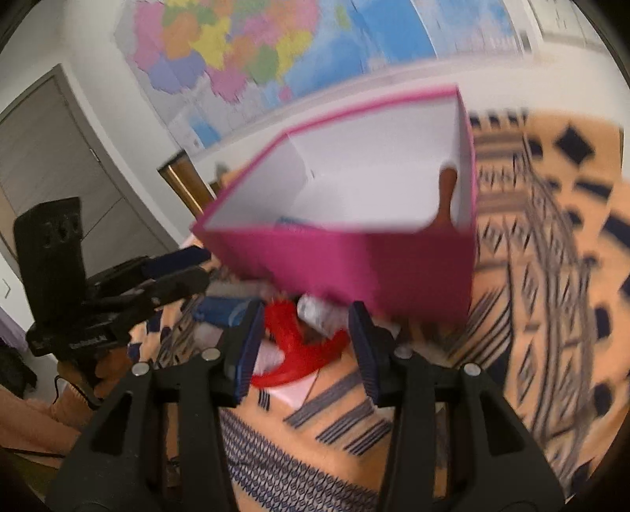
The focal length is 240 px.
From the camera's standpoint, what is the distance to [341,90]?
0.330 metres

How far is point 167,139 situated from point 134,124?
0.272m

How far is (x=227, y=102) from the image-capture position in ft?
1.497

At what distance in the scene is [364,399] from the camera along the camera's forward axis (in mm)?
147

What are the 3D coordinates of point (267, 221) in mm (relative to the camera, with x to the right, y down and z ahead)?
(-59, -39, 370)

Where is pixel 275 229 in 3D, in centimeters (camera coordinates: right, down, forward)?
(-2.1, -1.2, 16.6)

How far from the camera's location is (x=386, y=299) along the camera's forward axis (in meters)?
0.165

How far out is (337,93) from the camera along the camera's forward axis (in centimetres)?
33.8

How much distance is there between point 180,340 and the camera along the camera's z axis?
0.293 meters

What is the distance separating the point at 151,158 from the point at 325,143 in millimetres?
902

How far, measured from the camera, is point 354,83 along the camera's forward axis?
1.017 feet

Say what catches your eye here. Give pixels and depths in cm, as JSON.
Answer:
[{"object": "blue packet", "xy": [221, 311], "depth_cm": 25.9}]

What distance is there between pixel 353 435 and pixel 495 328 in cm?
12.7

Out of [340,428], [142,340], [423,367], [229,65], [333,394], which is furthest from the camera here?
[229,65]

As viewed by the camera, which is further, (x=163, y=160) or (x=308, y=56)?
(x=163, y=160)

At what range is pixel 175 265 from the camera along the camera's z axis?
0.629ft

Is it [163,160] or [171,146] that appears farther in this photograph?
[163,160]

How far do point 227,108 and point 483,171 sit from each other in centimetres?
52.1
